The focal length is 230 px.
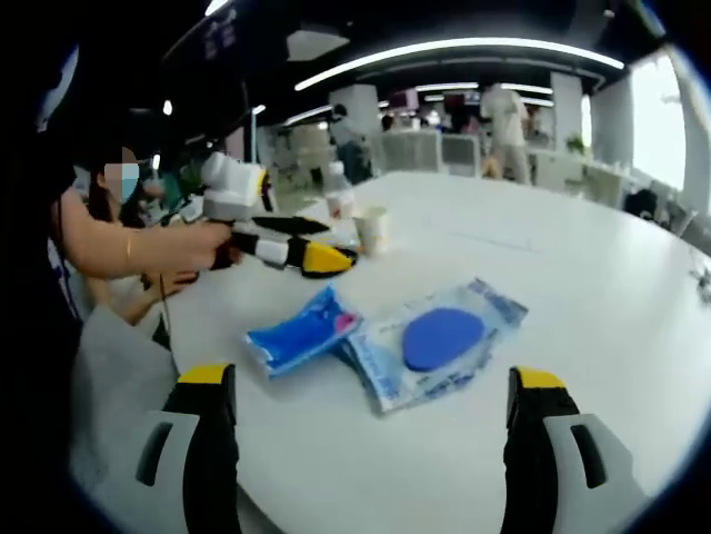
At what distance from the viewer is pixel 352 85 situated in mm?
4324

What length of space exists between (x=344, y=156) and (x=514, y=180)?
2501 millimetres

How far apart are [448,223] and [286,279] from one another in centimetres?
39.2

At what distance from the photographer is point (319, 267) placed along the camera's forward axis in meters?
0.24

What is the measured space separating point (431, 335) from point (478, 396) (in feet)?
0.31

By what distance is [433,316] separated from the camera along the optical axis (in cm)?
28.6

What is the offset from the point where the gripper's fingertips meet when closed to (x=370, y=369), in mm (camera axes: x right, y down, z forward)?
(-7, 53, 100)

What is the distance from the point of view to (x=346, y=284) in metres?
0.39

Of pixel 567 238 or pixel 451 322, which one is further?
pixel 567 238

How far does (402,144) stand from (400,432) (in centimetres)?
164.9

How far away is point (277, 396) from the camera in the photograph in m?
0.23

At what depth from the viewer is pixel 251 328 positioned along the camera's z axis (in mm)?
325

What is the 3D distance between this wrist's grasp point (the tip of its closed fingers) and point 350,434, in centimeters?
12.3

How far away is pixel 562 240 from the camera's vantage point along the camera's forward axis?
40.7 centimetres

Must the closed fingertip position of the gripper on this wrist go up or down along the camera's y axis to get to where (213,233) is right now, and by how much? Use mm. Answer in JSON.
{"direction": "up", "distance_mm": 92}

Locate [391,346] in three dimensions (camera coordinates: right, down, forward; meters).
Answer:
(0.029, 0.095, 0.265)

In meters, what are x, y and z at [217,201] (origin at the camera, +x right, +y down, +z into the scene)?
(-0.158, -0.067, 0.207)

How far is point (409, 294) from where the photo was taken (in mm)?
350

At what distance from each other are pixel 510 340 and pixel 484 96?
107.07 inches

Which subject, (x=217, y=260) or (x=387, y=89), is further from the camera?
(x=387, y=89)

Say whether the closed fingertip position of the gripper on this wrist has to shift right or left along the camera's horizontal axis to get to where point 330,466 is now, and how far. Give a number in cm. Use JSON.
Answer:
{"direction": "left", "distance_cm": 4.4}

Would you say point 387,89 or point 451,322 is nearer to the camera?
point 451,322

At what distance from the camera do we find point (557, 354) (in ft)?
0.67

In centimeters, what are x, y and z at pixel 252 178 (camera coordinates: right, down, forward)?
(-12.1, -9.3, 21.9)

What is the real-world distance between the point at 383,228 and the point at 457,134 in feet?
6.34

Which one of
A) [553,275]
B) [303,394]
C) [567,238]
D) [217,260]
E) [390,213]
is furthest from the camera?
[390,213]

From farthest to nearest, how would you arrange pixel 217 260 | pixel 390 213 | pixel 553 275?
pixel 390 213, pixel 553 275, pixel 217 260
